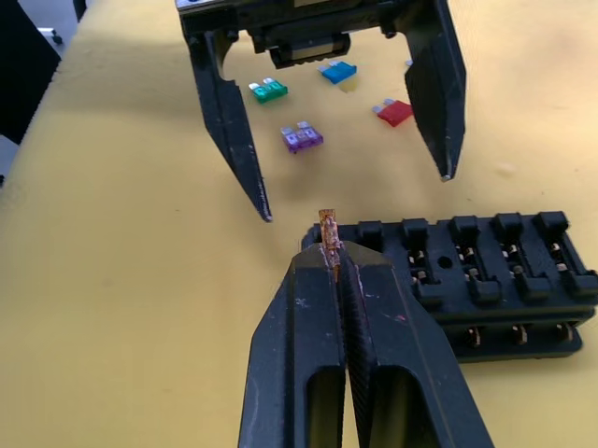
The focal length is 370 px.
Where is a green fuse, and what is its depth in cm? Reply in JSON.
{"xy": [266, 92], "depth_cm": 21.6}
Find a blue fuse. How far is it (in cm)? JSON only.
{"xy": [337, 72], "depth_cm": 22.7}
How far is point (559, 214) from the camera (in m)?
0.127
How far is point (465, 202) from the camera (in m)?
0.164
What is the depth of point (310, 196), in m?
0.172
